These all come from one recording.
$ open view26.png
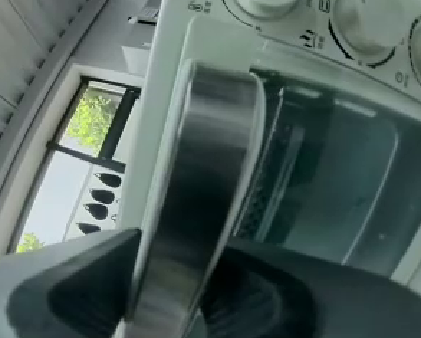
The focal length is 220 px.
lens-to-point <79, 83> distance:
2.24 m
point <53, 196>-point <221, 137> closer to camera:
point <221, 137>
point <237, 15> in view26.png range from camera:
0.10 m
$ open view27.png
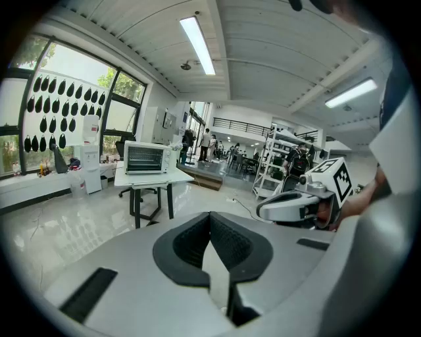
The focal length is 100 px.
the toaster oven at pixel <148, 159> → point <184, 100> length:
3.31 m
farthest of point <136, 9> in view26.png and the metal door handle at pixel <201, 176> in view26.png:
point <136, 9> in view26.png
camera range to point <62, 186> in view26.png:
2.00 m
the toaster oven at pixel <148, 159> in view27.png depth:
0.85 m
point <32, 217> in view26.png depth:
1.88 m
